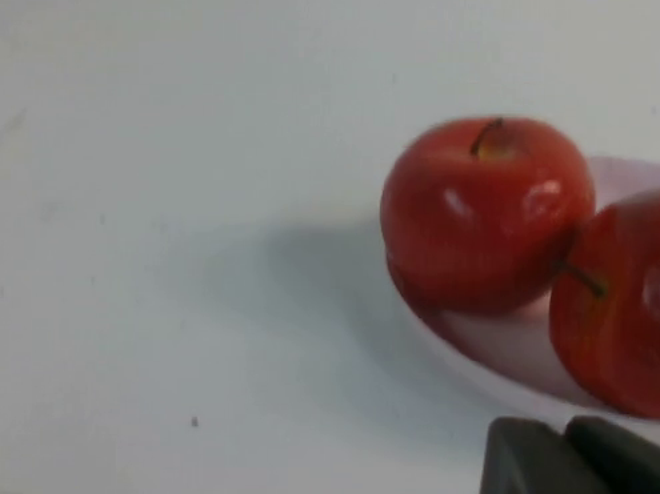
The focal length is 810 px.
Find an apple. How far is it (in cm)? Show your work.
Position in the image: (490, 196)
Edges: (487, 117), (487, 313)
Span in pixels = 313 - 117 = 196 px
Actual span ≈ 7.5 cm
Depth = focal length * actual span / span in pixels = 810 * 7.5 / 196 = 31.0 cm
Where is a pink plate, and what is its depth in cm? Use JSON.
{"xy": [504, 356], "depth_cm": 30.4}
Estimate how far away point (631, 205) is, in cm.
26.3
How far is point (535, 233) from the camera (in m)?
0.286
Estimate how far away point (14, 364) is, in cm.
31.8
